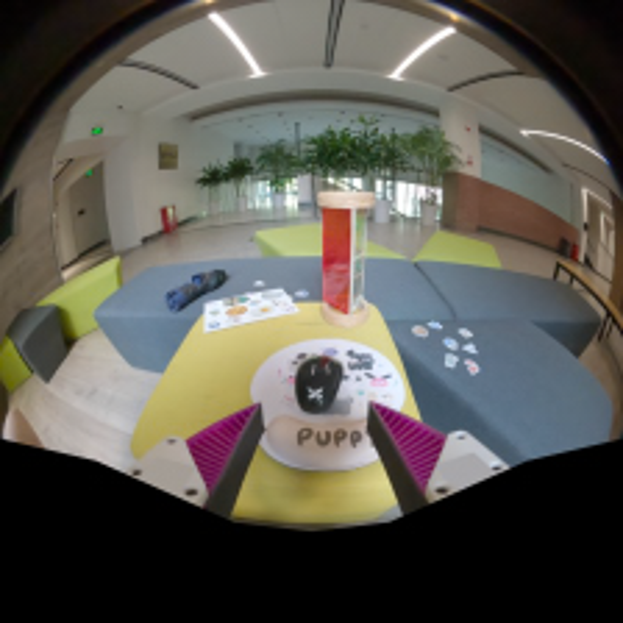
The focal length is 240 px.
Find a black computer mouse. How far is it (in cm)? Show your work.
Pixel: (315, 382)
Edges: (296, 385), (337, 385)
Apparent size = 337 - 296 = 41 px
True size ~ 5.4 cm
Depth = focal length * true size / apparent size = 240 * 5.4 / 41 = 31.6 cm
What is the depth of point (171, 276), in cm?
91.1
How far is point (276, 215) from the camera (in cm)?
480.3
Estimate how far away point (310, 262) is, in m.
0.93
